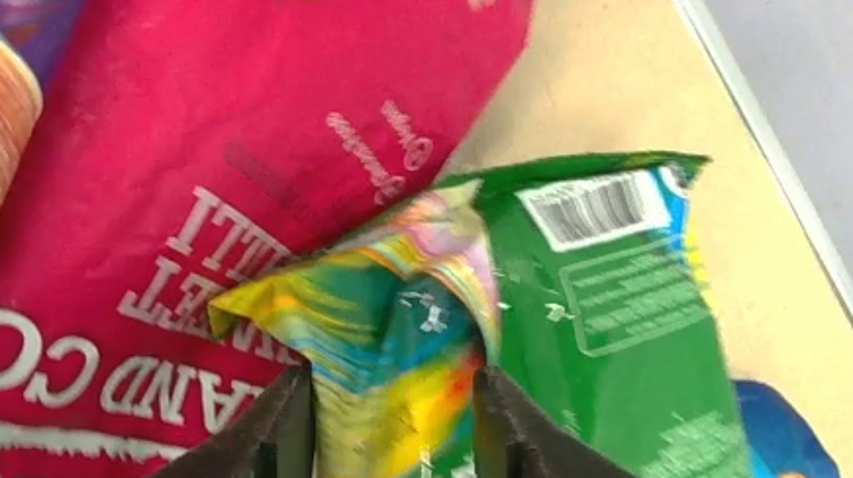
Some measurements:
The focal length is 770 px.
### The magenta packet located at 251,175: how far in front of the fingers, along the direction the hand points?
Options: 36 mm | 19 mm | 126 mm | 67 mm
19 mm

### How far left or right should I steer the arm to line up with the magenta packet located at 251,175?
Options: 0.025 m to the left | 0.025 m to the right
0.025 m to the left

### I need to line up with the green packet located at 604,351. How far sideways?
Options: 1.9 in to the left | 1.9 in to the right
1.9 in to the right

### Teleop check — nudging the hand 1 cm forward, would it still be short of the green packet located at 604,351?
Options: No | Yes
Yes

